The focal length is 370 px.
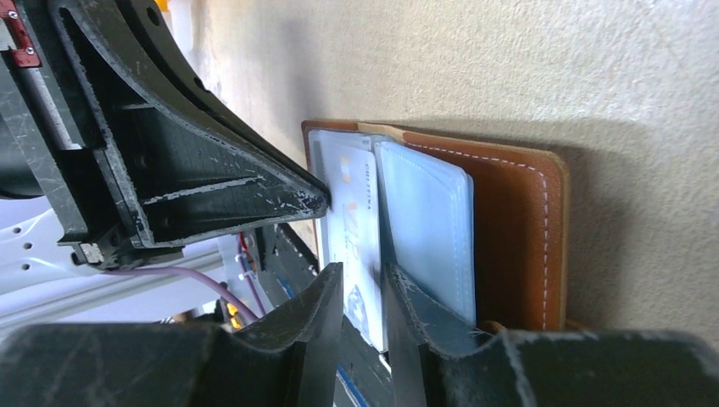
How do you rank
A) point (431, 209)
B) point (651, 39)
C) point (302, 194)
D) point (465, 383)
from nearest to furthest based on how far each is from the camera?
point (465, 383)
point (651, 39)
point (431, 209)
point (302, 194)

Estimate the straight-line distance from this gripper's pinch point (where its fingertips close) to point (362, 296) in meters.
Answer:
0.023

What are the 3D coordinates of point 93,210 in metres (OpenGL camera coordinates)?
(-0.110, -0.001, -0.146)

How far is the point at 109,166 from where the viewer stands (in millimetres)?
143

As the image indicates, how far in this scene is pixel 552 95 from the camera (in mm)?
82

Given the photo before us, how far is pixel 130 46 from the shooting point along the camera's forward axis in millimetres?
137

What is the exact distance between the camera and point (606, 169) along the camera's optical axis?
0.251 ft

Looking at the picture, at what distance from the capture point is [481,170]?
3.84 inches

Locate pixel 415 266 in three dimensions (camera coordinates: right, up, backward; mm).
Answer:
(16, -19, -124)

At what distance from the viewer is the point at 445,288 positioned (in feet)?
0.354

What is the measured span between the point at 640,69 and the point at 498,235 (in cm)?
4.8

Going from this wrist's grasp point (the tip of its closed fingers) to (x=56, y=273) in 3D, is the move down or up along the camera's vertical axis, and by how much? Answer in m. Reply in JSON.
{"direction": "down", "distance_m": 0.033}

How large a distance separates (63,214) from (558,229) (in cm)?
17.2

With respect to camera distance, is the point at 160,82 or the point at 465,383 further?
the point at 160,82

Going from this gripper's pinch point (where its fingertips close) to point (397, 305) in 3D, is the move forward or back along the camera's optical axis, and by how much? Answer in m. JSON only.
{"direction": "back", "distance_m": 0.051}

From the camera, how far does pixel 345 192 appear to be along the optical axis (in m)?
0.164

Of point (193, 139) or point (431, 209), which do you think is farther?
point (193, 139)

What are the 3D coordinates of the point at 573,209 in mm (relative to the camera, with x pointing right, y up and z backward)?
(48, 0, -85)

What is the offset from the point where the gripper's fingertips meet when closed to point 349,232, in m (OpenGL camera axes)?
(-0.006, 0.015, -0.019)

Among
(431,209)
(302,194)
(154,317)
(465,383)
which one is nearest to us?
(465,383)

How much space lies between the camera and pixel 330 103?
0.578 ft

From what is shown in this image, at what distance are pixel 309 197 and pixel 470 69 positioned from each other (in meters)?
0.098

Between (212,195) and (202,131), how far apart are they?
3.3cm

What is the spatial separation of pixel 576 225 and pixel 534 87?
3.4 cm

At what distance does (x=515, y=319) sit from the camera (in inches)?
3.90

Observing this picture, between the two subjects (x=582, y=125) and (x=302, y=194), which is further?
(x=302, y=194)

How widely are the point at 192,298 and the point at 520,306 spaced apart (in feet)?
2.526
